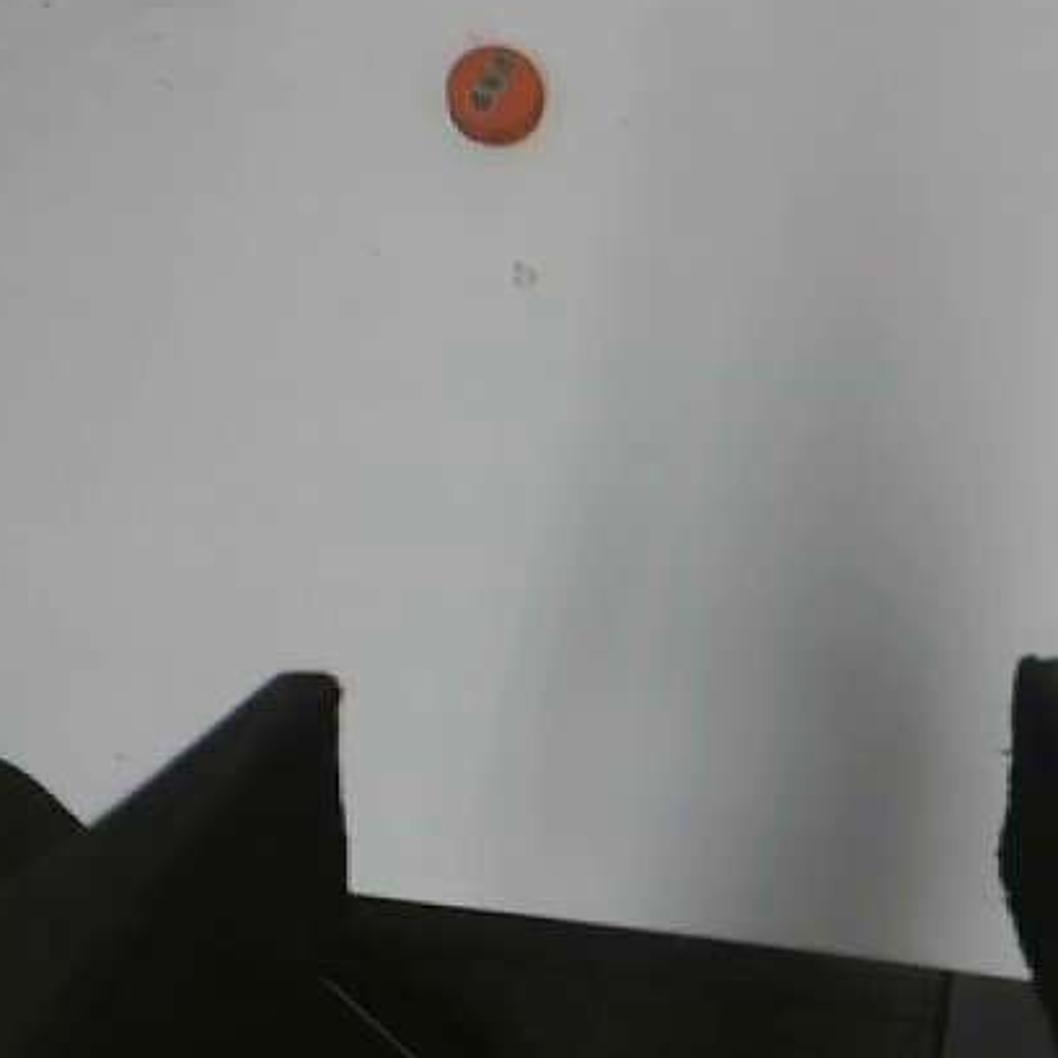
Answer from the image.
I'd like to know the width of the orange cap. Approximately 2.9 centimeters
